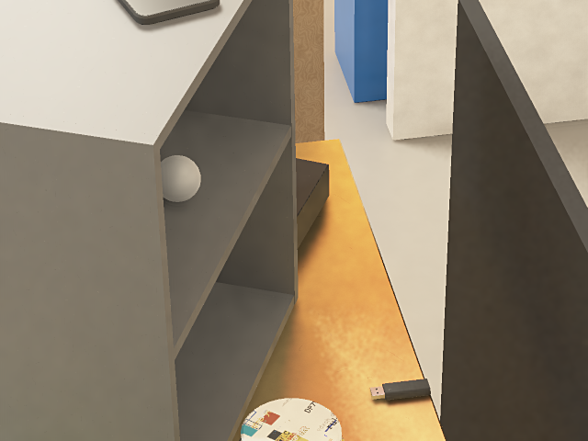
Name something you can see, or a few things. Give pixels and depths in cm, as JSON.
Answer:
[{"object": "USB stick", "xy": [401, 390], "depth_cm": 166.5}]

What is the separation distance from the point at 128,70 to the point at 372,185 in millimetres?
1655

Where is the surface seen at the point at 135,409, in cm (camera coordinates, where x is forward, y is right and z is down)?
(143.9, -12.5, 14.8)

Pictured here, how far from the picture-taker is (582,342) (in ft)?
5.362

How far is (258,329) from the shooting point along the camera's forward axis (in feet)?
5.688

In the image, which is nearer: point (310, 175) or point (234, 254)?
point (234, 254)

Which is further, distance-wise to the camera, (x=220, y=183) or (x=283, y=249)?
(x=283, y=249)

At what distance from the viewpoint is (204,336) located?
1.726 meters

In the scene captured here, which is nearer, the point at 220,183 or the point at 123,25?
the point at 123,25

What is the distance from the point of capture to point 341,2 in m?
3.210

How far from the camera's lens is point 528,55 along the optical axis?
3.047m

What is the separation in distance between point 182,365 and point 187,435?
0.095m

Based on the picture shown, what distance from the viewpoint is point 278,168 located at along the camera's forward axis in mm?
1692

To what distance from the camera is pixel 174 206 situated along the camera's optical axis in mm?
1561

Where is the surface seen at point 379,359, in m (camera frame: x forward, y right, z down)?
(1.714, 0.080, 0.130)

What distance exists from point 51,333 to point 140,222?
0.145m

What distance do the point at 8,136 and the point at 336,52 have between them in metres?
2.039

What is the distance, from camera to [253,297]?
177.3 centimetres
